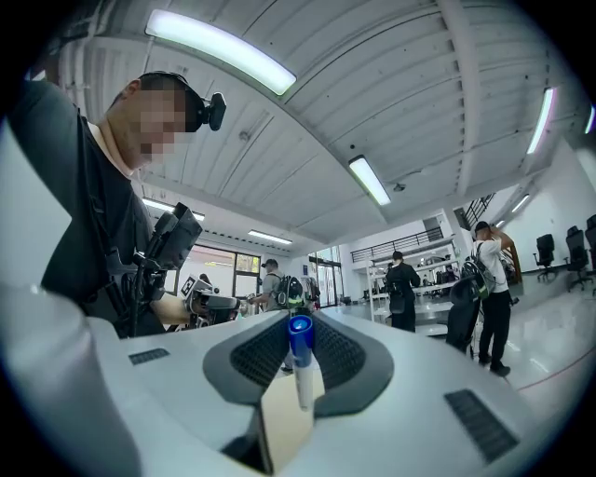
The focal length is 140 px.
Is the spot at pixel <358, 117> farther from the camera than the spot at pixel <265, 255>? no
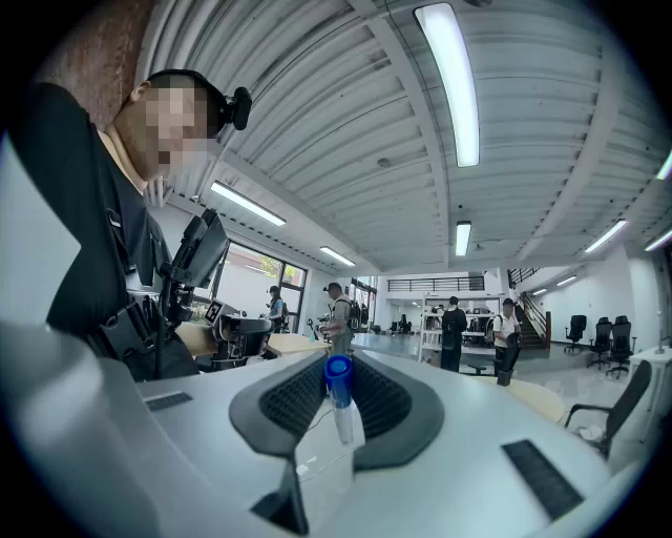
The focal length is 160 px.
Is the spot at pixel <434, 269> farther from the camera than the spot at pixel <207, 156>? yes
